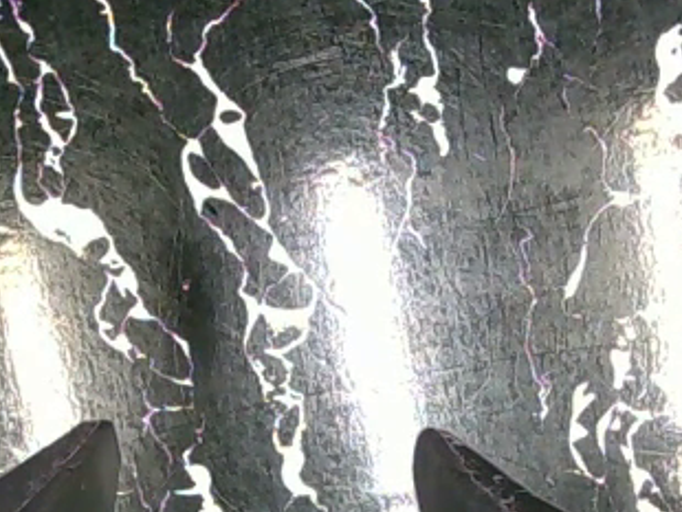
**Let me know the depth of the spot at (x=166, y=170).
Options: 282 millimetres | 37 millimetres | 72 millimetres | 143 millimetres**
282 millimetres

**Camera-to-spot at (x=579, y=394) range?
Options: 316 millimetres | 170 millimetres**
316 millimetres

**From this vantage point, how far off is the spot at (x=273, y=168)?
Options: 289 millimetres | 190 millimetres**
289 millimetres

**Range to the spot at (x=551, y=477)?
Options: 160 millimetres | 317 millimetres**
317 millimetres

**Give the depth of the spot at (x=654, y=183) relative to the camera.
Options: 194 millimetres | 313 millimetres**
313 millimetres

